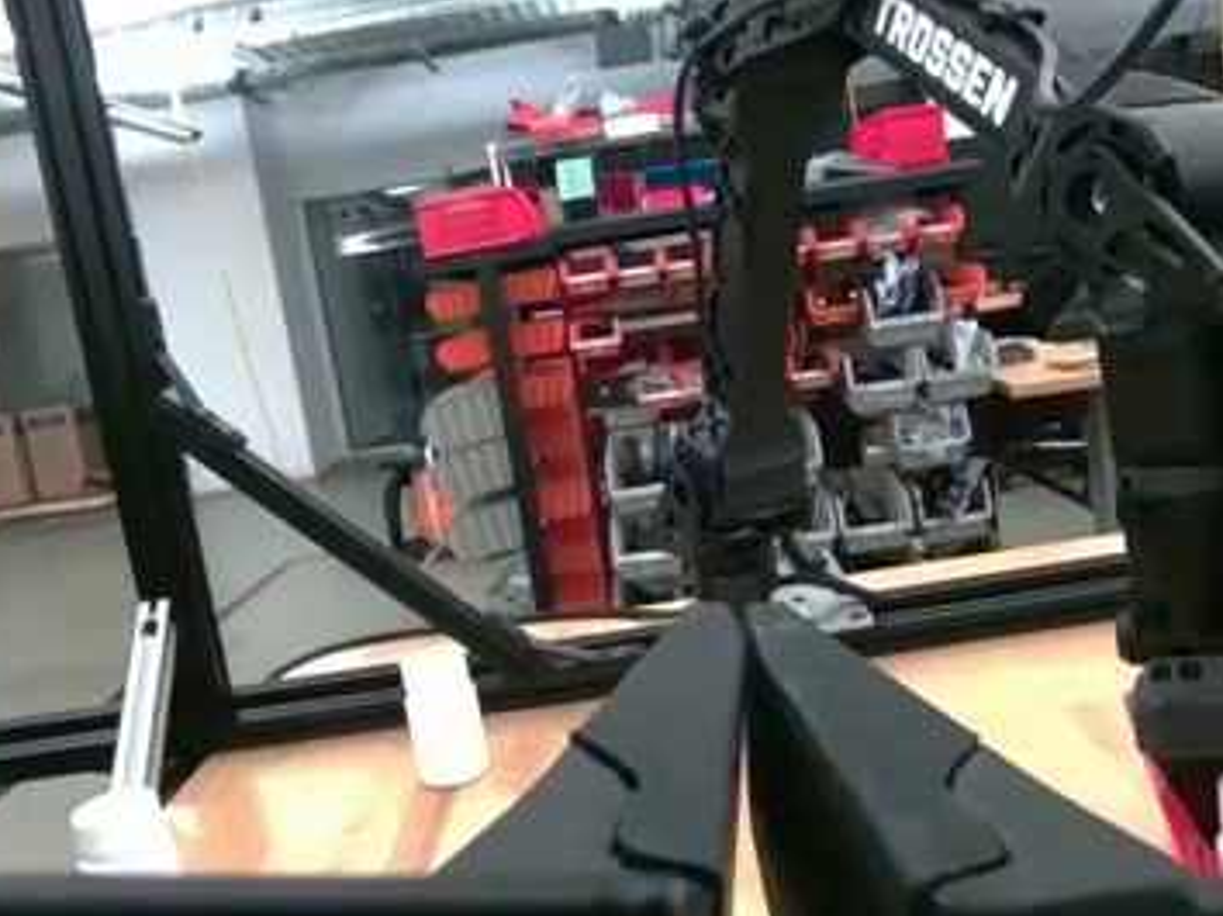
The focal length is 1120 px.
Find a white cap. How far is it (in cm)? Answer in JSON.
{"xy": [447, 724], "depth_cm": 61.8}
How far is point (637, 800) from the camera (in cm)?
6.6
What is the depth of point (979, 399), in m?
2.325
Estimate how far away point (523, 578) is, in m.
2.898
